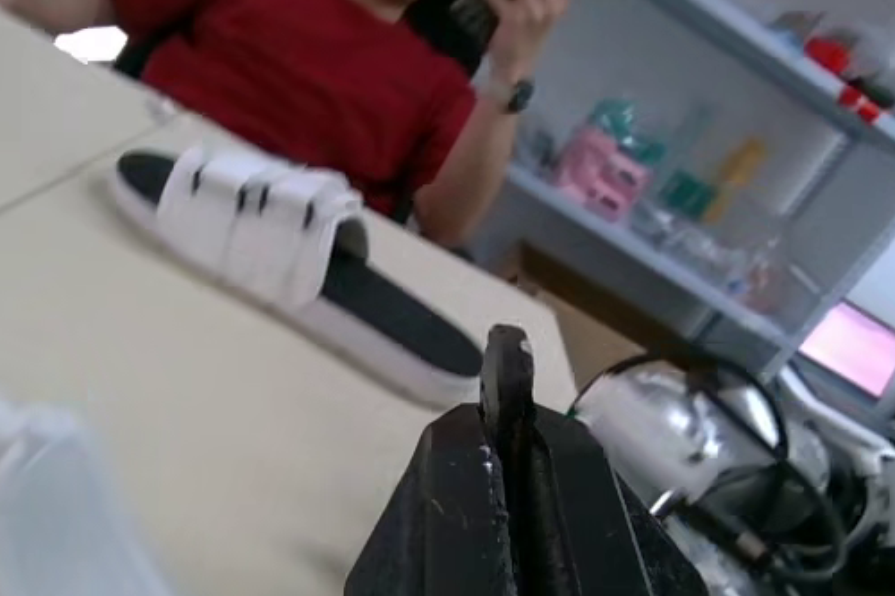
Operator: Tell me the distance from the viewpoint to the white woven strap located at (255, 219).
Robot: Roughly 15.8 inches.
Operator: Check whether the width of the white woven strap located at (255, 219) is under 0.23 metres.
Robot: yes
